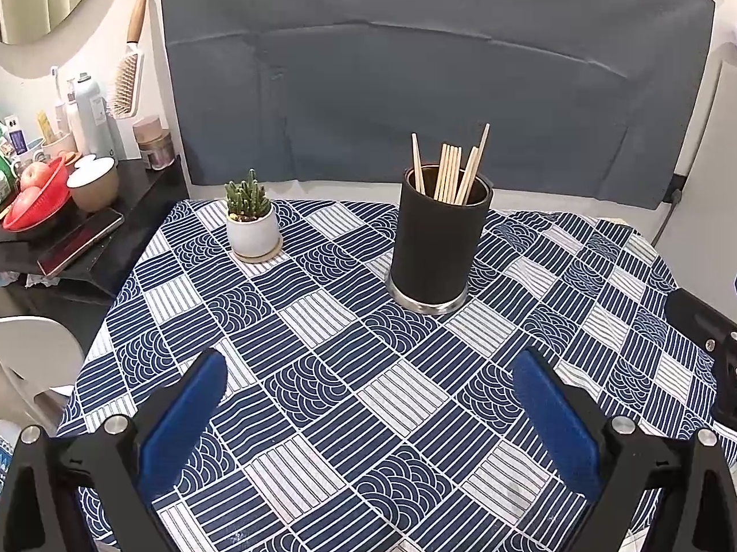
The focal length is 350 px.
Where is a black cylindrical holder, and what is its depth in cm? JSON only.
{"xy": [438, 236], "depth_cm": 38.4}
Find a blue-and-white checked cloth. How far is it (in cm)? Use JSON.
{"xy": [371, 456], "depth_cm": 30.5}
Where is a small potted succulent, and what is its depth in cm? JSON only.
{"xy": [253, 231], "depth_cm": 47.2}
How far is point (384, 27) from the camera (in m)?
0.498
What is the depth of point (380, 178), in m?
0.688
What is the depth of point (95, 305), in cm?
42.6
